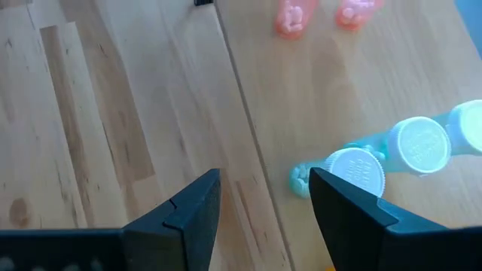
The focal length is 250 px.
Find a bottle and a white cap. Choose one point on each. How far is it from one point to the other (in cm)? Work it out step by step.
Bottle: at (461, 121), depth ≈ 11.4 cm
White cap: at (352, 164), depth ≈ 10.4 cm
Gap across the image ≈ 5.9 cm
Depth gap = 11.4 − 10.4 = 1.0 cm
Straight-line distance = √(gap across the image² + depth gap²) = √(5.9² + 1.0²) = 6.0 cm
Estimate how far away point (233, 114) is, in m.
0.315
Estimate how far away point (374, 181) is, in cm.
10.3
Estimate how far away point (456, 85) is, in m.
0.188
